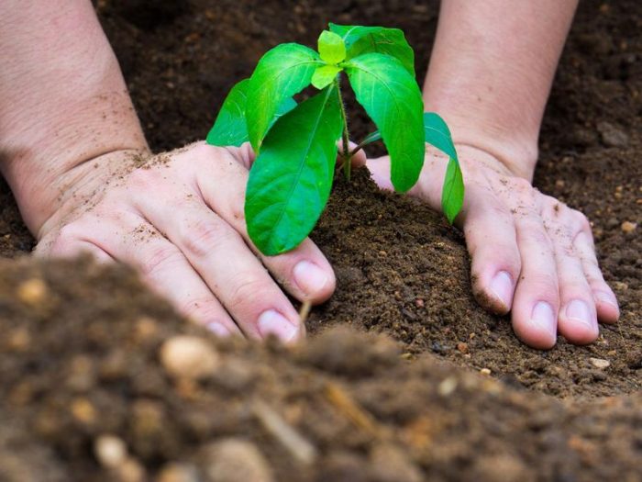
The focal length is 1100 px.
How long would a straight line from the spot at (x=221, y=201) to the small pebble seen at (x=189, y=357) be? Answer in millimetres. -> approximately 198 millimetres
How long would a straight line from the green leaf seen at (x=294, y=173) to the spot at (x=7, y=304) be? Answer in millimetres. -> approximately 166 millimetres
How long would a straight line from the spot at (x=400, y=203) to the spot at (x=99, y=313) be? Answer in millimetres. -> approximately 232 millimetres
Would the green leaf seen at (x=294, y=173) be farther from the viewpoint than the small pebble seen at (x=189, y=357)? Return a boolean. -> true
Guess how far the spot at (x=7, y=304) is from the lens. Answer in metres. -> approximately 0.362 metres
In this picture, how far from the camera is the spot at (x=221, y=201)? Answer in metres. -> approximately 0.541 metres
